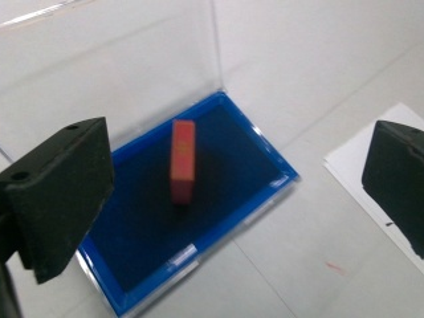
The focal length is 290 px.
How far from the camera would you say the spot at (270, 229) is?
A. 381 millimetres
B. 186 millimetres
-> B. 186 millimetres
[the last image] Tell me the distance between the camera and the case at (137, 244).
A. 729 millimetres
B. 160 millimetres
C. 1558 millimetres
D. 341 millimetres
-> B. 160 millimetres
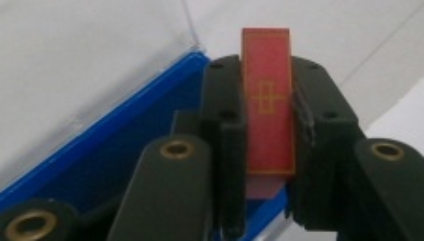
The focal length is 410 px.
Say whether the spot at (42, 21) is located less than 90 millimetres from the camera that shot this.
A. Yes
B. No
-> B. No
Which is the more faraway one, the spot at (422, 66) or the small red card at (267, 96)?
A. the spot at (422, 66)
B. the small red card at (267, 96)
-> A. the spot at (422, 66)
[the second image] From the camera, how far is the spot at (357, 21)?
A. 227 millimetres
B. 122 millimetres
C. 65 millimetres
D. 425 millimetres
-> A. 227 millimetres
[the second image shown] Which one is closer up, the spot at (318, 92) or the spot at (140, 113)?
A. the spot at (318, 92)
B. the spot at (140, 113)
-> A. the spot at (318, 92)
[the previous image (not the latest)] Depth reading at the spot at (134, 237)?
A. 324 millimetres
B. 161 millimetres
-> B. 161 millimetres
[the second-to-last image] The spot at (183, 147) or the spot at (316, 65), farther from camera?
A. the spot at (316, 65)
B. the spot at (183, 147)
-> A. the spot at (316, 65)
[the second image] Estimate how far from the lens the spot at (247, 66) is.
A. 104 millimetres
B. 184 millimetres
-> A. 104 millimetres
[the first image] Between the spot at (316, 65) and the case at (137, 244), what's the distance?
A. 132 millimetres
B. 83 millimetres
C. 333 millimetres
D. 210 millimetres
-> D. 210 millimetres
